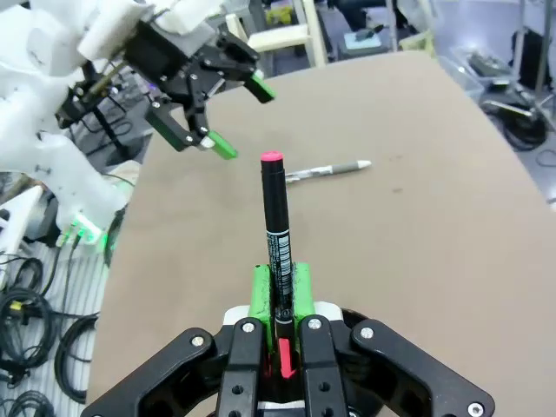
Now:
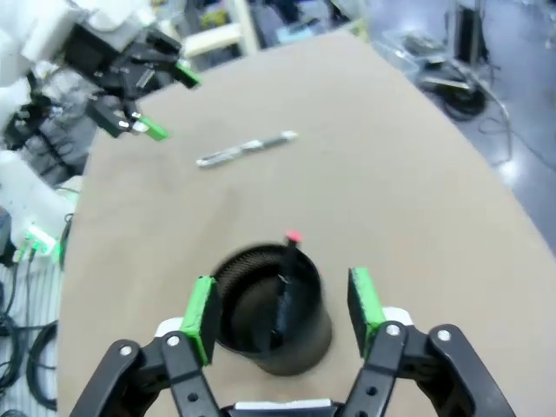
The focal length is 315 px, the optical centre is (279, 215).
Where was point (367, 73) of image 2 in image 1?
[443, 103]
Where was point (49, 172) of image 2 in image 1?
[103, 150]
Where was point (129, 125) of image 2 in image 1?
[194, 139]
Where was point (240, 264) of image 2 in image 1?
hidden
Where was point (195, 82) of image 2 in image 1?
[270, 98]
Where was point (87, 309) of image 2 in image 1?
[130, 318]
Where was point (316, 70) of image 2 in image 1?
[391, 93]
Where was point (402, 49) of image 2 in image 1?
[467, 66]
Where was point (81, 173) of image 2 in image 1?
[136, 158]
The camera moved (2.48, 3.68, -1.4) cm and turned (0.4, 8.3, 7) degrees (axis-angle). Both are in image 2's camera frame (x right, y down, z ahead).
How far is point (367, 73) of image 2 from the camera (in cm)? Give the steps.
Match in image 1: (443, 103)
Lens distortion: too large to triangulate
Estimated depth ≈ 48.1 cm
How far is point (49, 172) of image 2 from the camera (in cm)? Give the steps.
Match in image 1: (103, 150)
Lens distortion: too large to triangulate
Estimated depth ≈ 204.0 cm
